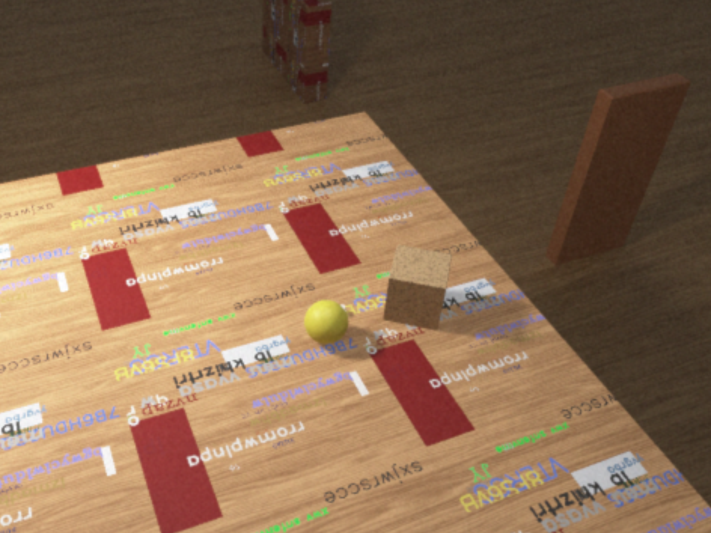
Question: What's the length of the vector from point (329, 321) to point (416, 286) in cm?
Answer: 12.1

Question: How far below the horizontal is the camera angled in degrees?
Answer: 42

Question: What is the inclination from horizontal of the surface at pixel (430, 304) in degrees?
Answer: 90

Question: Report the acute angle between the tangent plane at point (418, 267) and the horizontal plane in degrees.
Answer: 0

